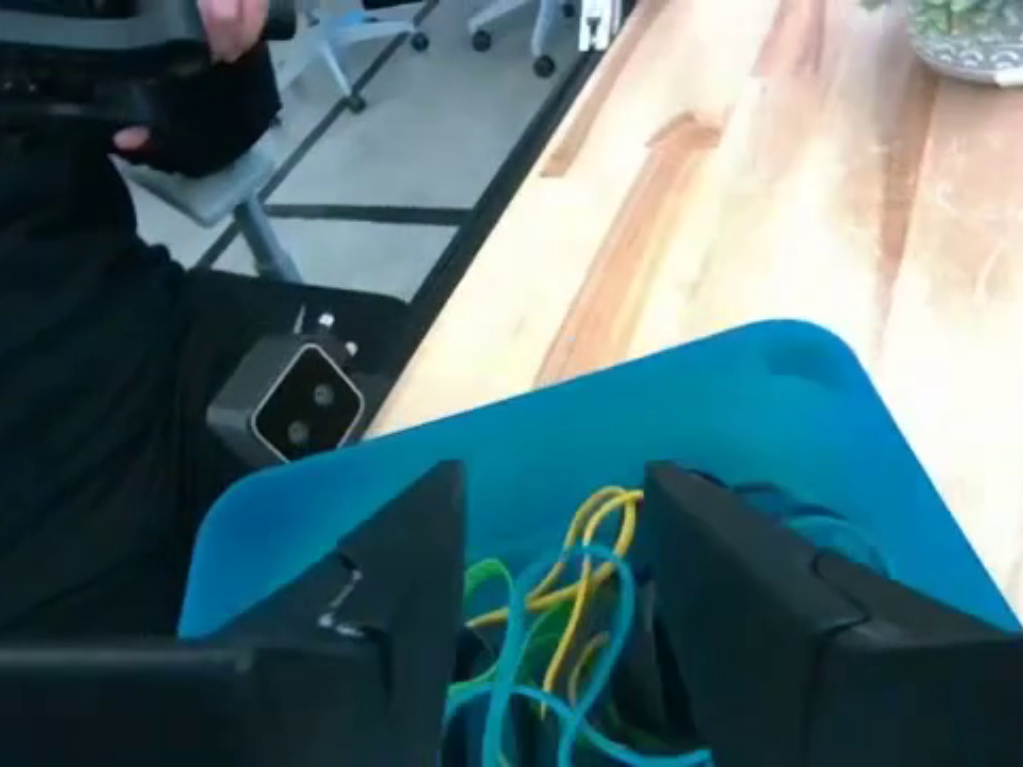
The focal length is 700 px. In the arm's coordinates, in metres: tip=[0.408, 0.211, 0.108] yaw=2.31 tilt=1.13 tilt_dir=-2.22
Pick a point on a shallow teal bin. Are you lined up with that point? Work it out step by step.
Shallow teal bin: at (751, 405)
Spot straight below the gripper: (697, 718)
Error right in the picture ~ 0.034 m
Error up in the picture ~ 0.069 m
Picture right, in the arm's axes = (cos(yaw), sin(yaw)) = (cos(2.31), sin(2.31)) = (-0.674, 0.739)
Picture up, in the arm's axes = (-sin(yaw), cos(yaw)) = (-0.739, -0.674)
Move = error right * picture right + error up * picture up = 0.034 * (-0.674, 0.739) + 0.069 * (-0.739, -0.674) = (-0.074, -0.021) m
New position = tip + move = (0.408, 0.211) + (-0.074, -0.021) = (0.334, 0.190) m
Distance to move = sqrt((-0.074)**2 + (-0.021)**2) = 0.077 m
Lined up (within 0.02 m)? 0.077 >= 0.02, so no
